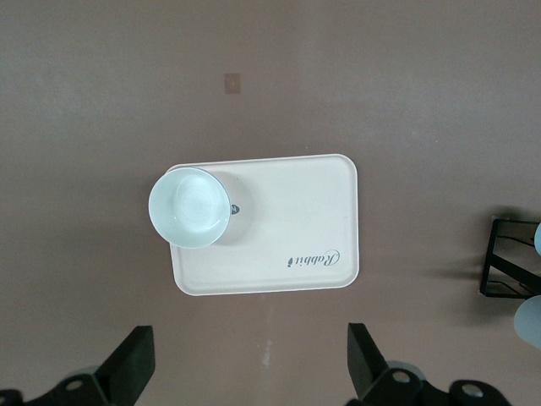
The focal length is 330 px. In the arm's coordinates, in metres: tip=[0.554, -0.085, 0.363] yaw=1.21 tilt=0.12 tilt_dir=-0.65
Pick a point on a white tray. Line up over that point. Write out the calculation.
White tray: at (292, 237)
Going straight down, the gripper lands at: (274, 197)
Offset right in the picture ≈ 0.027 m
Offset up in the picture ≈ -0.066 m
Picture right, in the arm's axes = (cos(yaw), sin(yaw)) = (cos(1.21), sin(1.21)) = (0.353, 0.936)
Picture up, in the arm's axes = (-sin(yaw), cos(yaw)) = (-0.936, 0.353)
Move = offset right × picture right + offset up × picture up = 0.027 × (0.353, 0.936) + (-0.066) × (-0.936, 0.353) = (0.071, 0.002) m
Goal = tip + move = (0.554, -0.085) + (0.071, 0.002) = (0.625, -0.083) m
Length of the move = √(0.071² + 0.002²) = 0.071 m
Already lined up (within 0.02 m)? 0.071 ≥ 0.02, so no
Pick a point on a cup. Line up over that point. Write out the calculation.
Cup: at (190, 207)
Going straight down, the gripper lands at: (274, 197)
Offset right in the picture ≈ -0.133 m
Offset up in the picture ≈ -0.012 m
Picture right, in the arm's axes = (cos(yaw), sin(yaw)) = (cos(1.21), sin(1.21)) = (0.353, 0.936)
Picture up, in the arm's axes = (-sin(yaw), cos(yaw)) = (-0.936, 0.353)
Move = offset right × picture right + offset up × picture up = -0.133 × (0.353, 0.936) + (-0.012) × (-0.936, 0.353) = (-0.036, -0.129) m
Goal = tip + move = (0.554, -0.085) + (-0.036, -0.129) = (0.518, -0.214) m
Length of the move = √((-0.036)² + (-0.129)²) = 0.134 m
Already lined up (within 0.02 m)? 0.134 ≥ 0.02, so no
